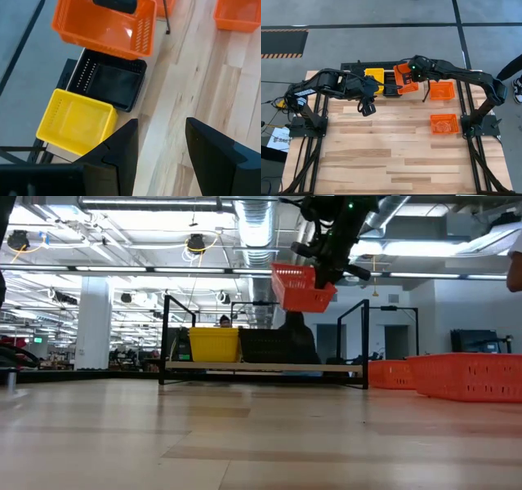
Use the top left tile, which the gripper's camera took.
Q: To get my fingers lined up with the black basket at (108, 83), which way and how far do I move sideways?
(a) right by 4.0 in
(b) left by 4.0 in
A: (b)
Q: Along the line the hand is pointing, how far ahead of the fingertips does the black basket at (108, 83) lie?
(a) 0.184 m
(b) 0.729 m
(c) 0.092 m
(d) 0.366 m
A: (d)
